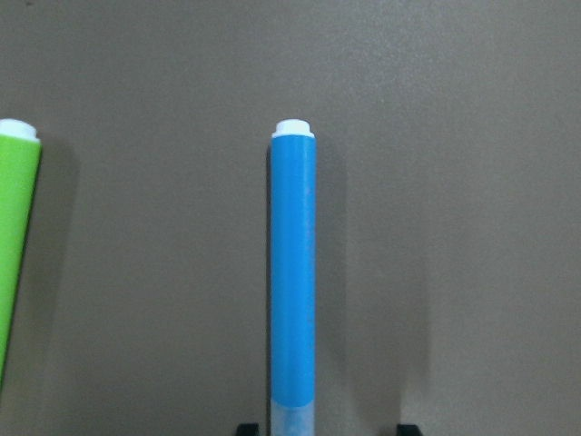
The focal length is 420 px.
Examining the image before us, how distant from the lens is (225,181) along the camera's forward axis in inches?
6.10

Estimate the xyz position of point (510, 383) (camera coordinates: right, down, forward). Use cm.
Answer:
(8.2, 6.2, 15.6)

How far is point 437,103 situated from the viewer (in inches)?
6.18

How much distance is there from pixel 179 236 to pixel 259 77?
66 mm

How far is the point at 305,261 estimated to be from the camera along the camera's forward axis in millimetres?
143

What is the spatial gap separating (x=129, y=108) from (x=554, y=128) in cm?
15.9

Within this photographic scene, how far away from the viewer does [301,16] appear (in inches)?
6.17

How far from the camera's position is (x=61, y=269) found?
0.15 meters

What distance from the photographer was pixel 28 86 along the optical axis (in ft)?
0.51

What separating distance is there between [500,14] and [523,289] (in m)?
0.10

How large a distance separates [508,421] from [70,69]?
20.9 cm

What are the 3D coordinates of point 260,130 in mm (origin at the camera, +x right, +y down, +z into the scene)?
(-11, -32, 156)

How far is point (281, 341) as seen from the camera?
14.3 cm

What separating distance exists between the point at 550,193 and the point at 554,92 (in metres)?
0.04

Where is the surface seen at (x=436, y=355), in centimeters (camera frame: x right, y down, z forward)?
(5.4, 5.2, 15.5)

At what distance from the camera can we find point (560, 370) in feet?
0.51

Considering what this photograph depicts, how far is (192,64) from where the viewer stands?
6.13 inches

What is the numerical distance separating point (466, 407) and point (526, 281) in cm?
5.2
